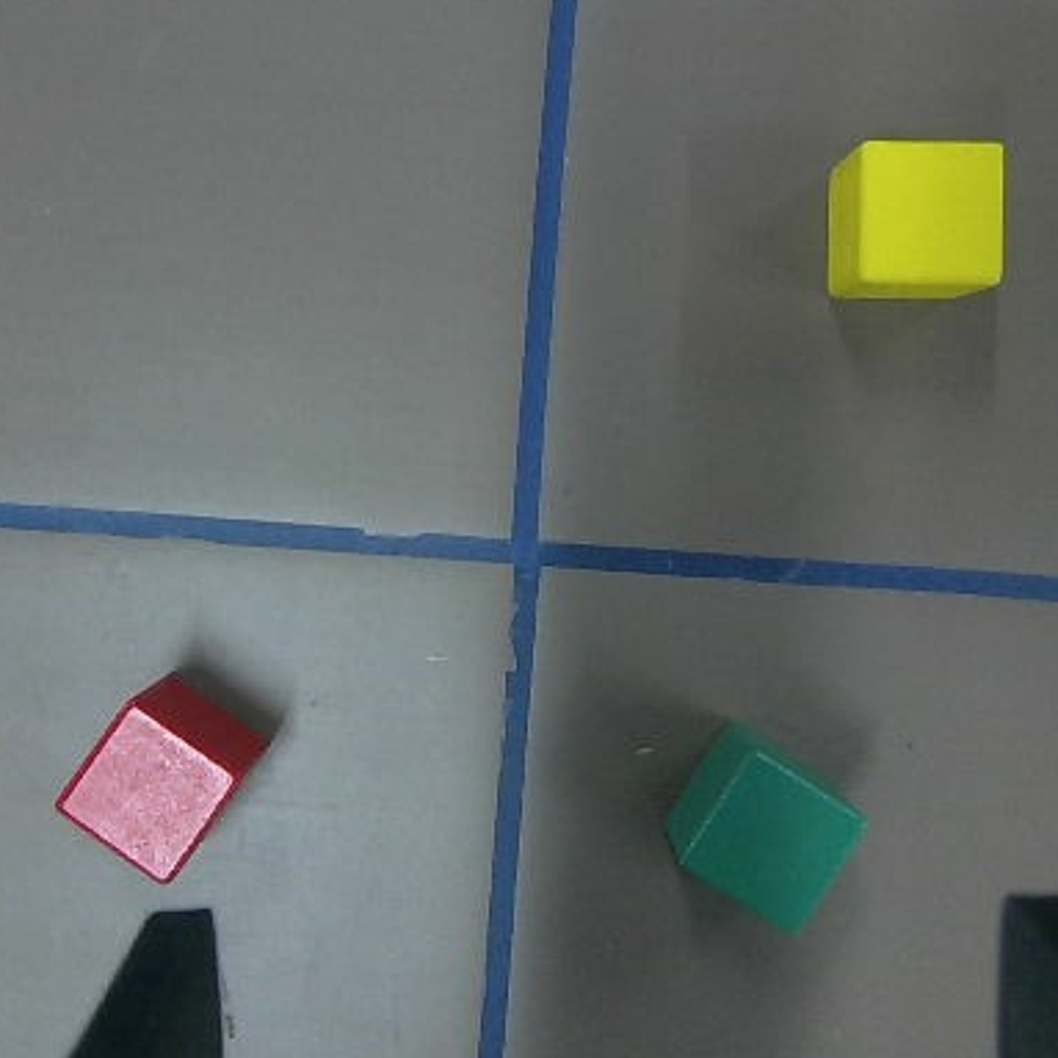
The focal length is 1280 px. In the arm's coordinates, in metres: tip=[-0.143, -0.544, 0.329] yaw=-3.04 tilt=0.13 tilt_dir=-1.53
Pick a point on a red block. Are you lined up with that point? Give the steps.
Red block: at (169, 763)
Spot straight below the gripper: (534, 631)
Offset right in the image ≈ -0.129 m
Offset up in the image ≈ -0.037 m
Image right, in the arm's axes = (cos(yaw), sin(yaw)) = (cos(-3.04), sin(-3.04)) = (-0.995, -0.101)
Image up, in the arm's axes = (-sin(yaw), cos(yaw)) = (0.101, -0.995)
Move = offset right · image right + offset up · image up = -0.129 · (-0.995, -0.101) + (-0.037) · (0.101, -0.995) = (0.125, 0.050) m
New position = tip + move = (-0.143, -0.544) + (0.125, 0.050) = (-0.018, -0.494) m
Length of the move = √(0.125² + 0.050²) = 0.135 m
Lined up (within 0.02 m)? 0.135 ≥ 0.02, so no
